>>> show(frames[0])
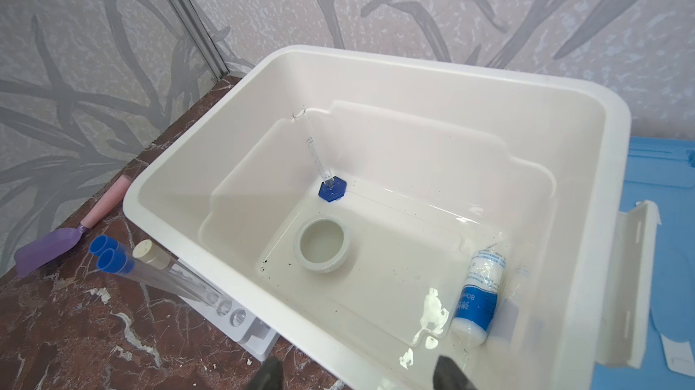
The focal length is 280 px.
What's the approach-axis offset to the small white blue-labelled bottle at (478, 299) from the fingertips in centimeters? 14.0 centimeters
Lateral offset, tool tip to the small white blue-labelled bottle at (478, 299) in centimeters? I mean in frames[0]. right by 12.2 centimeters
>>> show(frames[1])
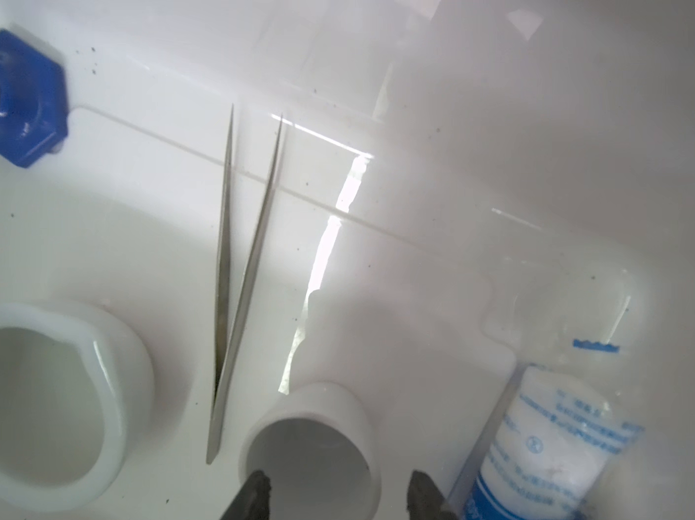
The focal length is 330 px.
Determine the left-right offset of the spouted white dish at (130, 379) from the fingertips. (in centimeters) left by 6.9 centimeters
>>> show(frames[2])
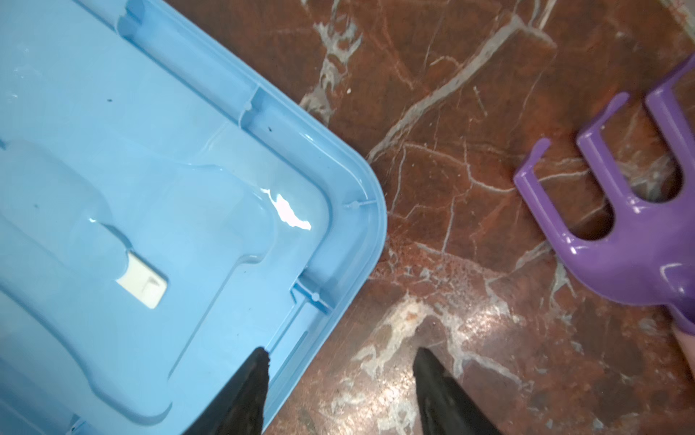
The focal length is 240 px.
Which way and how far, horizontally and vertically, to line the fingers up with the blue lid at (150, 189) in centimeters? left by 10.1 centimeters and up by 4.1 centimeters
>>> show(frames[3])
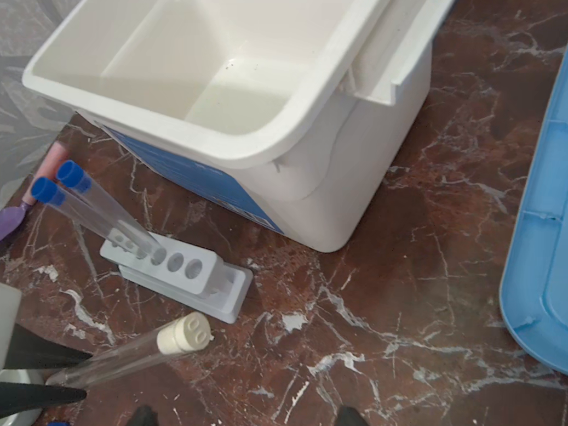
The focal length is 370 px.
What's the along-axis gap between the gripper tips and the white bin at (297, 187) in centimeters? 14.0 centimeters
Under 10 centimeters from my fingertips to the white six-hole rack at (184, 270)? nope
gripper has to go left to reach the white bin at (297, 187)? nope
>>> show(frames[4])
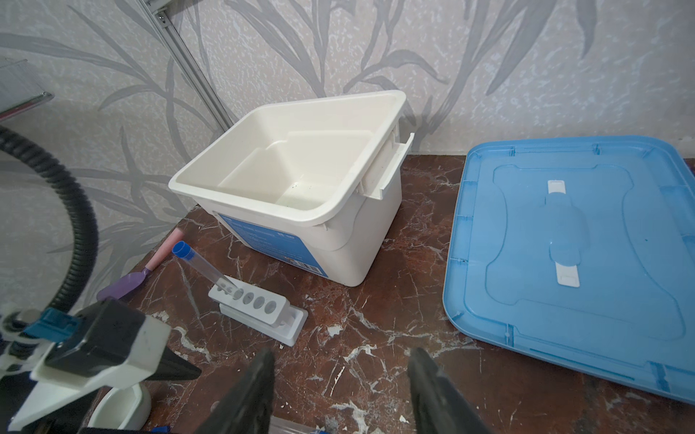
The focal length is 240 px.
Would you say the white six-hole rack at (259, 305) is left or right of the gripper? left
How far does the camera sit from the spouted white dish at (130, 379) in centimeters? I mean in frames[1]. 11.4 centimeters
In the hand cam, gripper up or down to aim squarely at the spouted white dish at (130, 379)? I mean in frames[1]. up
